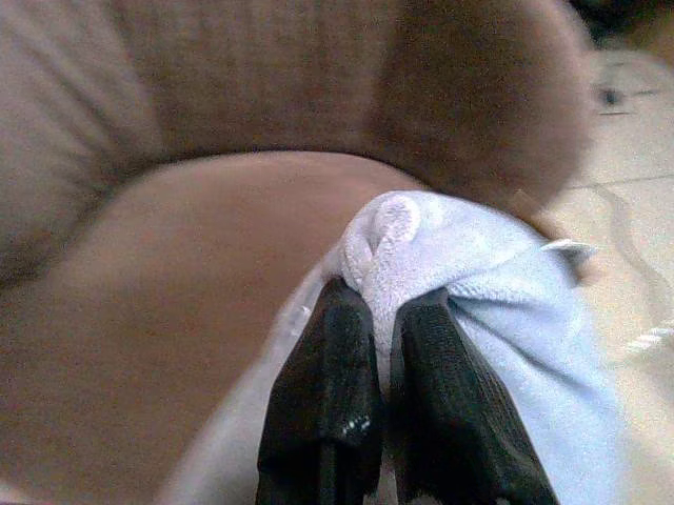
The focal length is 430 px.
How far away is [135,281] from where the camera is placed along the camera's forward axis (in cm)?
49.5

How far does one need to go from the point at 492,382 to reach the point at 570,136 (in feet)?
1.968

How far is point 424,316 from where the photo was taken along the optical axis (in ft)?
0.239

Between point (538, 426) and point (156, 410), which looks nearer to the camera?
point (538, 426)

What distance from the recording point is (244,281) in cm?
50.7

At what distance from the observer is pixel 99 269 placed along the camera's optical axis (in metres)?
0.504

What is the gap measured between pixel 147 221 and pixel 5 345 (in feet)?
0.676

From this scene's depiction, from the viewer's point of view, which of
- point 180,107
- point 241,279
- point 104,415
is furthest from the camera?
point 180,107

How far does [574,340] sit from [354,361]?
73 mm

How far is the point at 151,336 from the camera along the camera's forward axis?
0.454 m

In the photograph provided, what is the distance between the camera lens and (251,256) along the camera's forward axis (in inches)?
21.00

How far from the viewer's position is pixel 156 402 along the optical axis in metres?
0.418

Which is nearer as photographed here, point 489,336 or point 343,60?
point 489,336

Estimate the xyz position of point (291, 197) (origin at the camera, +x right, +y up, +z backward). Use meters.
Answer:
(-0.070, 0.080, -0.623)

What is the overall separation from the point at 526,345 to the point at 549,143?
1.795 ft

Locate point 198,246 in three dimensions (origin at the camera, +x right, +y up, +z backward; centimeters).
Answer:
(-17.7, 0.7, -53.6)

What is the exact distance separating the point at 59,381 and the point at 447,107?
0.594 metres

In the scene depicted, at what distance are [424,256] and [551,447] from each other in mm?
55

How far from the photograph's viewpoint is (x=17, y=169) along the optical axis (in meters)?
0.451

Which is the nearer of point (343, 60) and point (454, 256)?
point (454, 256)

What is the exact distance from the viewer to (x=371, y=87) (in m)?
0.660

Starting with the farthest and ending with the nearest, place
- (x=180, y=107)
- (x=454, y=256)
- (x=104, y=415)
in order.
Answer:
(x=180, y=107)
(x=104, y=415)
(x=454, y=256)

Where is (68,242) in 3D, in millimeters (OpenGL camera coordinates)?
(-338, 12, -530)
